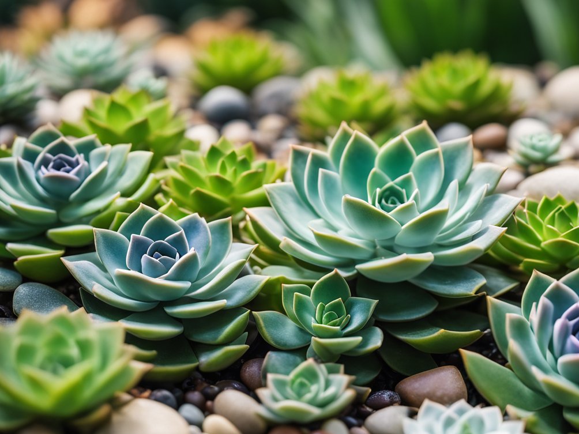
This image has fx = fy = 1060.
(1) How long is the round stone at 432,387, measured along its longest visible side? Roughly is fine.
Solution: 4cm
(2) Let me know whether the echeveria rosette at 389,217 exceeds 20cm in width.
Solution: nope
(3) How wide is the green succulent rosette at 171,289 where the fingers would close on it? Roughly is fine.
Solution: 9cm
